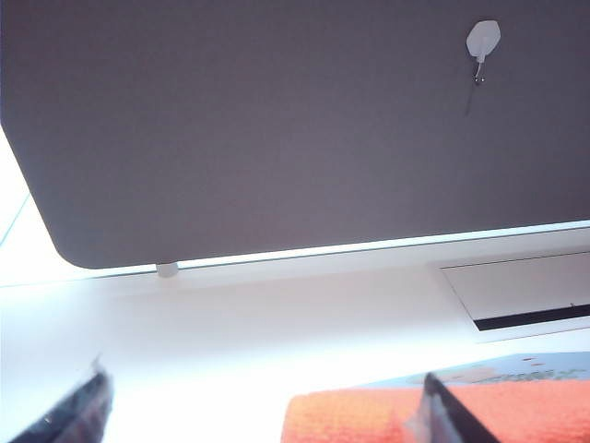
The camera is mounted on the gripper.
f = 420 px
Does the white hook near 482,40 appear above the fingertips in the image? Yes
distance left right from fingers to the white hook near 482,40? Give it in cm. Right by 16.4 cm
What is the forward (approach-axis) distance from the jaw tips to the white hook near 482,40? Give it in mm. 339 mm
